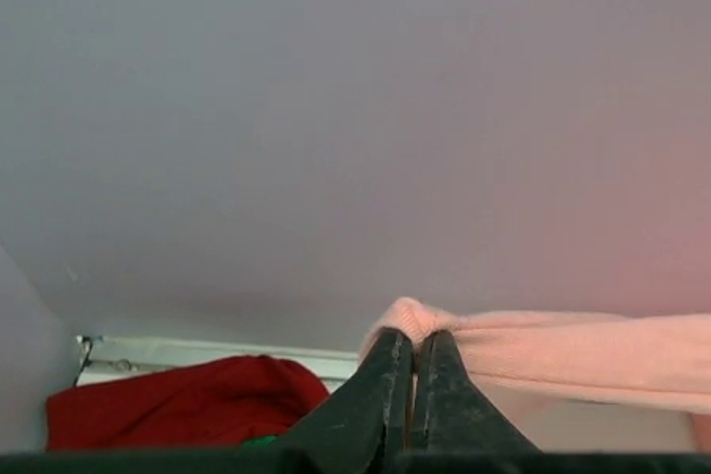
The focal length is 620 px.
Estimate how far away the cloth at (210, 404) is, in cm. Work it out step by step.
Actual span: about 24.6 cm
Edge pixels: (50, 436), (322, 383)
Span in pixels = sqrt((322 - 50)^2 + (436 - 383)^2) = 277 px
Distance = focal length * actual span / span in pixels = 620 * 24.6 / 277 = 55.1 cm
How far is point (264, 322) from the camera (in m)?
0.595
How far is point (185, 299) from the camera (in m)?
0.566
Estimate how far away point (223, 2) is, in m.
0.322
